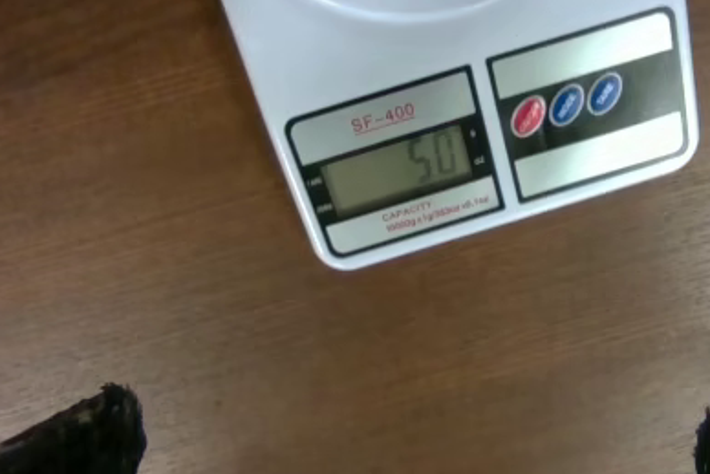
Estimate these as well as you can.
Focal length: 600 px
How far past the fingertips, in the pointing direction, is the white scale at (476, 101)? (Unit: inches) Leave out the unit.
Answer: 5.4
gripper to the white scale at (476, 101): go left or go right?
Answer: right
